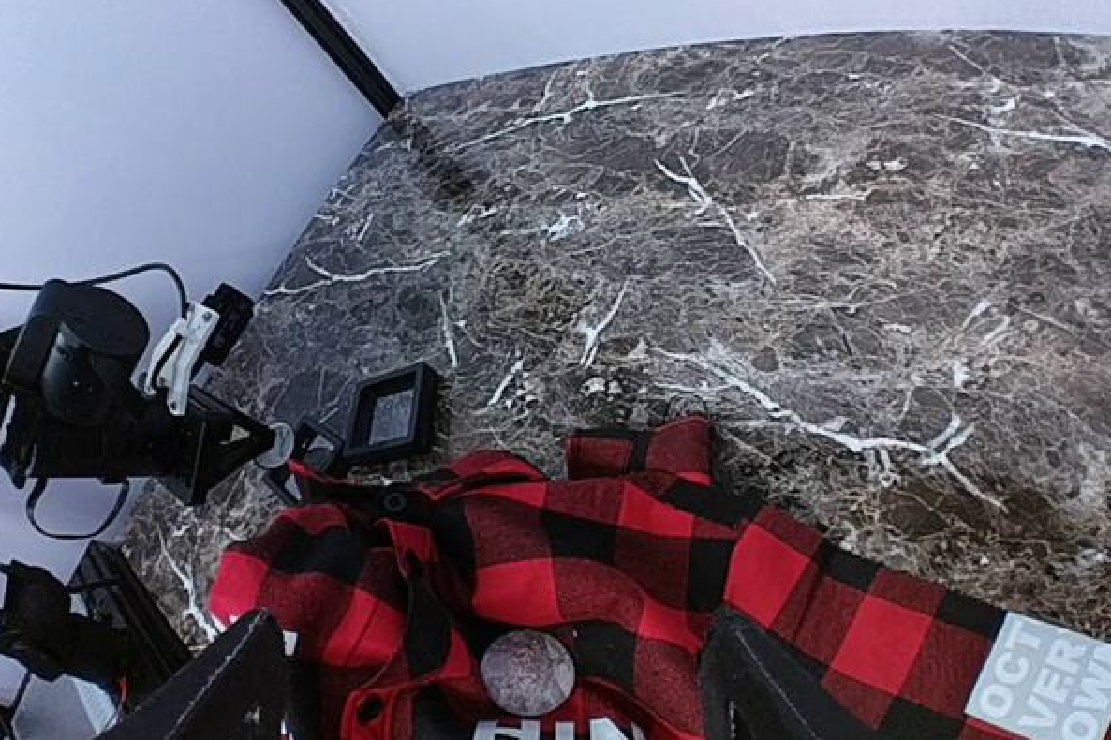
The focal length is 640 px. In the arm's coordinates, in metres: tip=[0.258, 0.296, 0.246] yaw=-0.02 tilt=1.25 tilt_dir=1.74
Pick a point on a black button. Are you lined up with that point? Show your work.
Black button: pixel (371, 707)
Going straight down, the gripper lands at: (746, 731)
Offset right in the picture ≈ -0.128 m
Offset up in the picture ≈ 0.014 m
Picture right, in the arm's axes = (cos(yaw), sin(yaw)) = (cos(-0.02), sin(-0.02)) = (1.000, -0.020)
Picture up, in the arm's axes = (-sin(yaw), cos(yaw)) = (0.020, 1.000)
Move = offset right × picture right + offset up × picture up = -0.128 × (1.000, -0.020) + 0.014 × (0.020, 1.000) = (-0.128, 0.017) m
Goal = tip + move = (0.258, 0.296) + (-0.128, 0.017) = (0.130, 0.313) m
Distance to move = √((-0.128)² + 0.017²) = 0.129 m
Lined up (within 0.02 m)? 0.129 ≥ 0.02, so no
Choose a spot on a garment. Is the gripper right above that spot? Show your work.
Garment: pixel (388, 585)
Going straight down, the gripper lands at: (746, 731)
Offset right in the picture ≈ -0.109 m
Offset up in the picture ≈ 0.062 m
Picture right, in the arm's axes = (cos(yaw), sin(yaw)) = (cos(-0.02), sin(-0.02)) = (1.000, -0.020)
Picture up, in the arm's axes = (-sin(yaw), cos(yaw)) = (0.020, 1.000)
Move = offset right × picture right + offset up × picture up = -0.109 × (1.000, -0.020) + 0.062 × (0.020, 1.000) = (-0.108, 0.064) m
Goal = tip + move = (0.258, 0.296) + (-0.108, 0.064) = (0.150, 0.360) m
Distance to move = √((-0.108)² + 0.064²) = 0.126 m
Lined up (within 0.02 m)? 0.126 ≥ 0.02, so no
